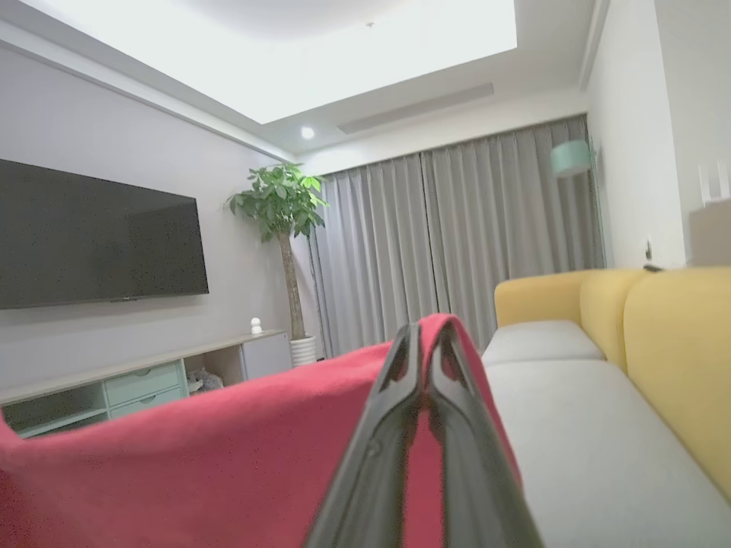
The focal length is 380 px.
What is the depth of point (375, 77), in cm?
298.1
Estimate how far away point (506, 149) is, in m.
3.538
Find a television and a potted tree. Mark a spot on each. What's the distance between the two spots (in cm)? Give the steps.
Television: at (90, 238), depth ≈ 203.6 cm
Potted tree: at (280, 202), depth ≈ 319.3 cm
Difference across the image ≈ 81.3 cm
Depth difference = 319.3 − 203.6 = 115.7 cm
Total distance = √(difference across the image² + depth difference²) = √(81.3² + 115.7²) = 141.4 cm
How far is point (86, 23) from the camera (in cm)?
189.8
